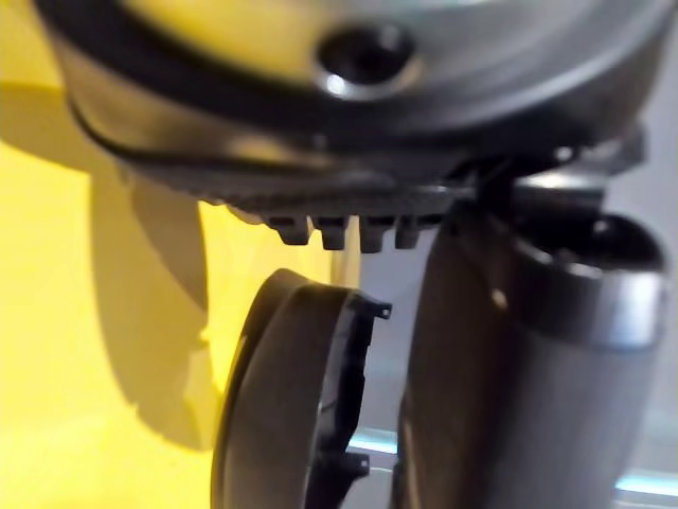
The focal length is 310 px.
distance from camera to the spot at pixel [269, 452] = 140 millimetres
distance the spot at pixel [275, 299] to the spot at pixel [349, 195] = 116 millimetres
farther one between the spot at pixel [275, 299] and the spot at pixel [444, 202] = the spot at pixel [275, 299]
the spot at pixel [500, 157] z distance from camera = 51 millimetres
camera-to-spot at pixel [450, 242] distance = 61 millimetres
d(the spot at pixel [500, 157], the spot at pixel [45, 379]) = 96 millimetres
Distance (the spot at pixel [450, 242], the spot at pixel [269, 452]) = 129 millimetres
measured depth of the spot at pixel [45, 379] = 63 millimetres
